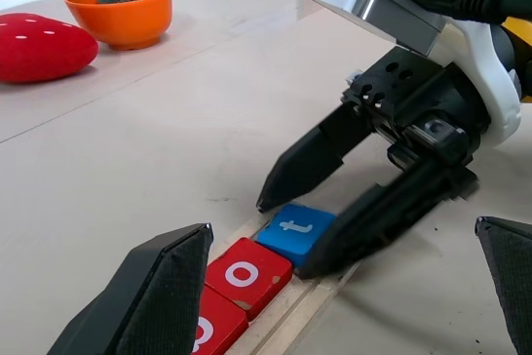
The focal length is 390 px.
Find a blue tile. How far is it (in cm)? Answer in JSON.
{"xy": [297, 226], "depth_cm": 19.0}
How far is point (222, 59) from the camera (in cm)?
39.9
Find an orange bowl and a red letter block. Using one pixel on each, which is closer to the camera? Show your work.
Orange bowl: pixel (131, 24), depth: about 38.9 cm
Red letter block: pixel (247, 275), depth: about 16.9 cm
Depths: 16.9 < 38.9
Answer: red letter block
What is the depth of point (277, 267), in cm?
17.2
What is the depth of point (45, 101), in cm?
32.7
